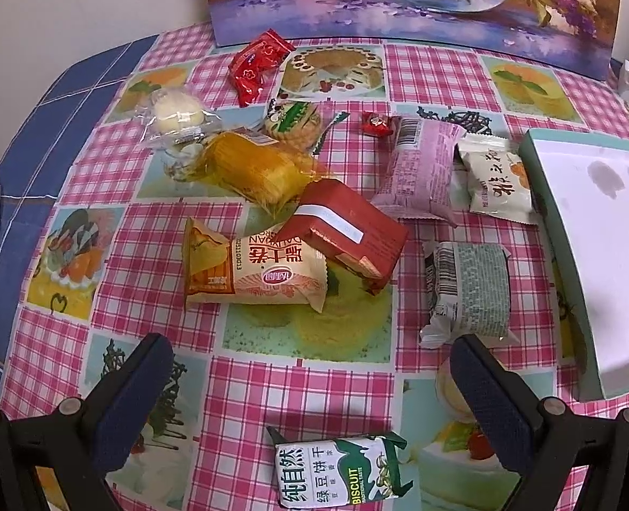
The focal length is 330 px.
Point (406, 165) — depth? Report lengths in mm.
218 mm.
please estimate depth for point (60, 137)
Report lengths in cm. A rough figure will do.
36 cm.
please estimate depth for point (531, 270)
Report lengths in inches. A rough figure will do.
8 in.
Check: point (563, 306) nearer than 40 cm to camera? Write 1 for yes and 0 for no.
1
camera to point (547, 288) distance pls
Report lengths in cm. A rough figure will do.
20 cm.
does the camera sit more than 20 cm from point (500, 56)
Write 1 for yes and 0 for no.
1
